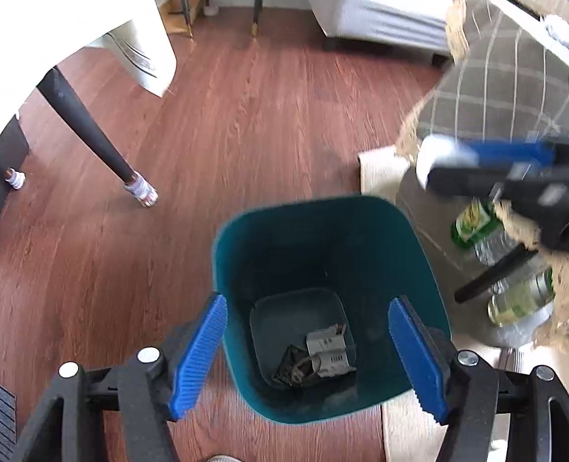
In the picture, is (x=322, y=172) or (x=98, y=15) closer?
(x=98, y=15)

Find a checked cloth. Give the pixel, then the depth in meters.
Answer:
(514, 88), 0.193 meters

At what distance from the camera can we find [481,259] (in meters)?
0.468

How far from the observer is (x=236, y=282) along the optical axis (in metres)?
0.389

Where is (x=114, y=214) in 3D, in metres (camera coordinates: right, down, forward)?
(-0.413, -0.037, 0.622)

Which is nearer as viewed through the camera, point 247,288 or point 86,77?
point 247,288

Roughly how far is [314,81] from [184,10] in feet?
2.358

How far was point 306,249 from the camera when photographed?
1.391 feet

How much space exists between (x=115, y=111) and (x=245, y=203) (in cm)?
60.2

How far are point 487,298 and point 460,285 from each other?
0.067 metres

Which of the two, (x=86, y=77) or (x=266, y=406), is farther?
(x=86, y=77)

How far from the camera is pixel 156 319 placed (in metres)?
0.519

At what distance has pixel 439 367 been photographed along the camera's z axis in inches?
2.69

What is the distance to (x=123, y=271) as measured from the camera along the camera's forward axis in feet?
1.833

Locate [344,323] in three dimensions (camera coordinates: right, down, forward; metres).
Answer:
(0.113, 0.177, 0.533)

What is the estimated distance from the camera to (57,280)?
528mm

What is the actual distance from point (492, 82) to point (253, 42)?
1124mm

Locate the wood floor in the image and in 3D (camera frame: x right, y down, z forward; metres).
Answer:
(236, 122), at (-0.139, -0.309, 0.787)

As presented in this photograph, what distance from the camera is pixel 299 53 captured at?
1.020 meters

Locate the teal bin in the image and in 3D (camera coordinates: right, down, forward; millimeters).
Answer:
[331, 312], at (88, 158, 546)
